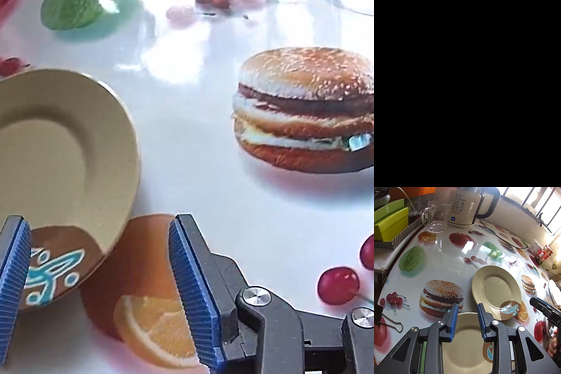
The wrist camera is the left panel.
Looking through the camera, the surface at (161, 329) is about 6.5 inches away.
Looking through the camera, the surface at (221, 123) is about 7.9 inches away.
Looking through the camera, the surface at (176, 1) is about 9.6 inches away.
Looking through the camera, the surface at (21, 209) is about 7.4 inches away.
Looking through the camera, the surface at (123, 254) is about 7.1 inches away.
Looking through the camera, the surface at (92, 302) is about 6.8 inches away.
